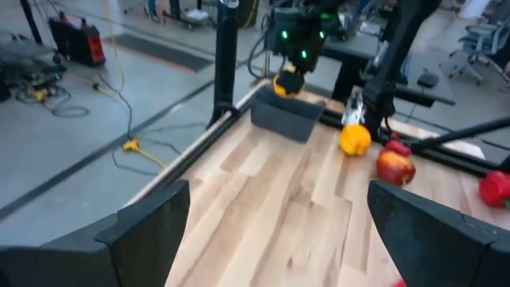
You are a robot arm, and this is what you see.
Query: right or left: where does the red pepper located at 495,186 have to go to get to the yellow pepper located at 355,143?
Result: left
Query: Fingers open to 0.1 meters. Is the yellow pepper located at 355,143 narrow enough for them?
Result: yep
